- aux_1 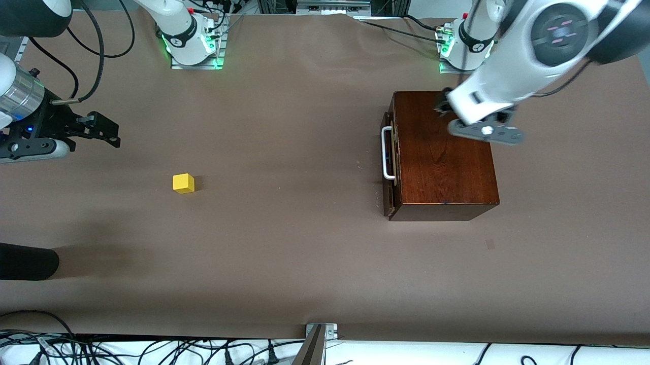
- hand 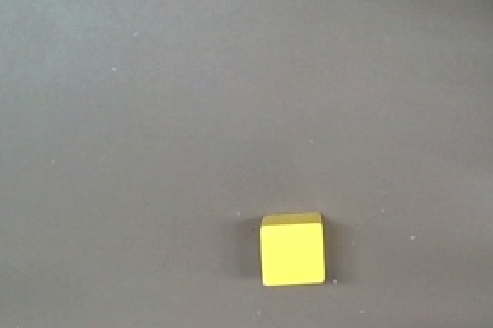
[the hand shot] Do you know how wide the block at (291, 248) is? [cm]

5.1 cm.

